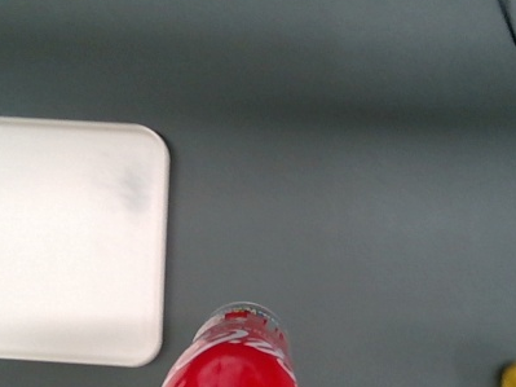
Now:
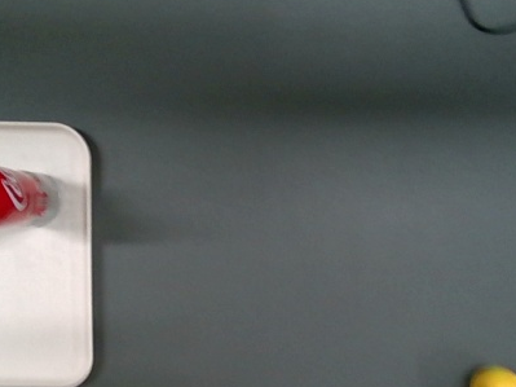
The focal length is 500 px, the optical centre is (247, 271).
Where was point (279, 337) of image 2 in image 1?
[330, 326]
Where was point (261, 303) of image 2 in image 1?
[315, 295]
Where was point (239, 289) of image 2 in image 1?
[296, 281]
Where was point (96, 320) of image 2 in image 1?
[164, 305]
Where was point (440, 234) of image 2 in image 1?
[480, 239]
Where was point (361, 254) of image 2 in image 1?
[407, 254]
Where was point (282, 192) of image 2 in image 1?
[338, 195]
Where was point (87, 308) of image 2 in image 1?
[157, 294]
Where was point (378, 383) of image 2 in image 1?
[417, 372]
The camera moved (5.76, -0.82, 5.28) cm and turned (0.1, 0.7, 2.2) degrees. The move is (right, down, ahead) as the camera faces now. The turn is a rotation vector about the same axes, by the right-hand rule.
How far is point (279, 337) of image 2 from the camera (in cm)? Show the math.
In image 1: (330, 326)
Lens distortion: small
Corrected for the turn = (330, 326) rotated by (-0.1, -0.7, -2.2) degrees = (326, 324)
Shift in x = 326 − 279 = 47 px
Pixels from centre = 326 − 247 = 79 px
Depth = (focal length × move right − pixels from centre × move ahead) ÷ shift = (500 × 5.76 − 79 × 5.28) ÷ 47 = (2880 − 417.12) ÷ 47 = 2462.88 ÷ 47 = 52.4 cm
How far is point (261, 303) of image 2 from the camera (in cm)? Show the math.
In image 1: (315, 295)
Lens distortion: small
Corrected for the turn = (315, 295) rotated by (-0.1, -0.7, -2.2) degrees = (310, 293)
Shift in x = 310 − 261 = 49 px
Pixels from centre = 310 − 247 = 63 px
Depth = (focal length × move right − pixels from centre × move ahead) ÷ shift = (500 × 5.76 − 63 × 5.28) ÷ 49 = (2880 − 332.64) ÷ 49 = 2547.36 ÷ 49 = 52.0 cm
